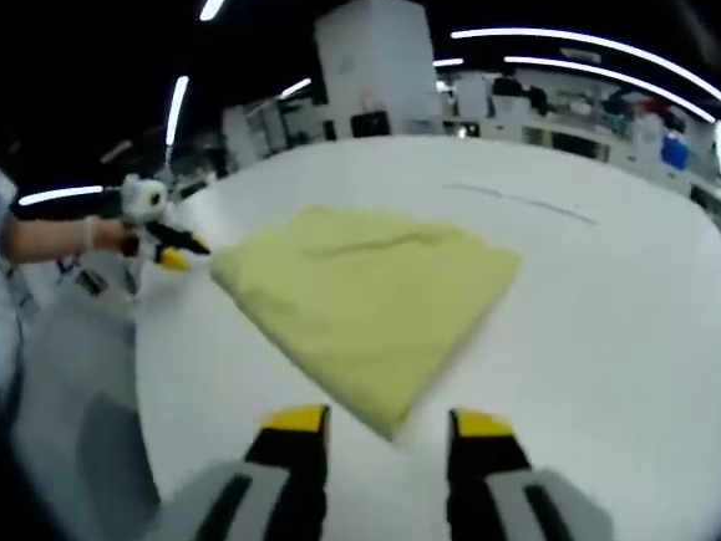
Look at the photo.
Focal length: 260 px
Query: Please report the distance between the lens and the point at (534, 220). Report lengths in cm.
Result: 29.4 cm
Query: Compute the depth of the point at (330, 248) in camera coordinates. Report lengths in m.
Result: 0.320 m
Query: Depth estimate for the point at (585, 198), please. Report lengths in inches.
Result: 13.2 in
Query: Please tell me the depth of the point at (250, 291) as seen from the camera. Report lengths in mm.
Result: 279 mm
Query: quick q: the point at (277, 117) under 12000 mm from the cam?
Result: yes
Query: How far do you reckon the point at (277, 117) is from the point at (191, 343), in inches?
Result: 248.3 in
